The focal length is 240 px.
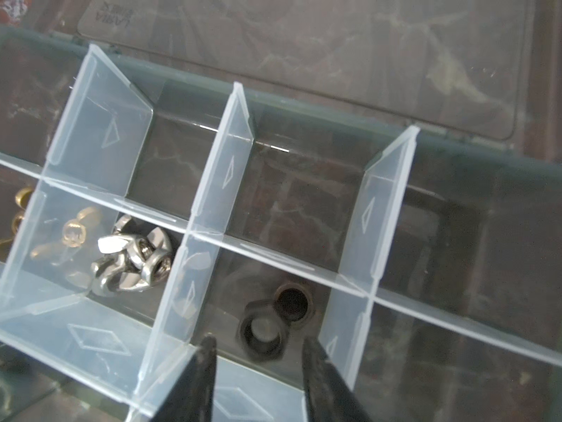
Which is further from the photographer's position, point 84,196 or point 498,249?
point 498,249

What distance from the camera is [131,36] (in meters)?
0.17

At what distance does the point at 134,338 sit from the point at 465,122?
0.733 feet

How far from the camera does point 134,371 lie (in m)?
0.10

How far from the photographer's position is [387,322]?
143 millimetres

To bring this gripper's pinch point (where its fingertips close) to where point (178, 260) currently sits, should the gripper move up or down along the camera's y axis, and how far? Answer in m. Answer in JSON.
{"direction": "up", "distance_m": 0.032}

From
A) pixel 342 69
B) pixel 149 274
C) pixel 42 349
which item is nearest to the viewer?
pixel 42 349

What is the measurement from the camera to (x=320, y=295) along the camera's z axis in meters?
0.14

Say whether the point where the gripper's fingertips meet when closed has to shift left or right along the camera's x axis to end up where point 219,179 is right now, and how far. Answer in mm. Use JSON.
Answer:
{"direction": "left", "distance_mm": 18}

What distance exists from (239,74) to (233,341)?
16.2cm

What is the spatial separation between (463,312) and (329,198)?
92 millimetres

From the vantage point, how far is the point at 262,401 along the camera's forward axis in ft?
0.37

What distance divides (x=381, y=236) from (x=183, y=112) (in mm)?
137

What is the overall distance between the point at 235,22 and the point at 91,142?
4.86 inches

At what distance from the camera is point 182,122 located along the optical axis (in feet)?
0.51

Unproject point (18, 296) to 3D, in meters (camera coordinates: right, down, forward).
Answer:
(-0.121, 0.037, 0.097)

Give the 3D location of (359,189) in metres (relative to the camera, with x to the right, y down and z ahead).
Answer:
(0.046, -0.012, 0.150)

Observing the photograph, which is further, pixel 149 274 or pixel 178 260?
pixel 149 274

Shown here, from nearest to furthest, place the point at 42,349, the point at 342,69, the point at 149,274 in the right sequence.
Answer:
1. the point at 42,349
2. the point at 149,274
3. the point at 342,69

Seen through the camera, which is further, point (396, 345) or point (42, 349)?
point (396, 345)

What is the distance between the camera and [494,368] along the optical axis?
0.14 m

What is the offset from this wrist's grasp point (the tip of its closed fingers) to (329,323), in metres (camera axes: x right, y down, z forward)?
(0.036, 0.004, 0.034)

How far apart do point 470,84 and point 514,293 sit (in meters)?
0.12

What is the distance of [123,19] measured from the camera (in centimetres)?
16.8

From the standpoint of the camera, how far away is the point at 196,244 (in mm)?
104

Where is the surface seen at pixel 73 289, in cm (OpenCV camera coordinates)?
(-12.3, 4.4, 12.8)

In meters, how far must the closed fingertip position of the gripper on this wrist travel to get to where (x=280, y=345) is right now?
0.03
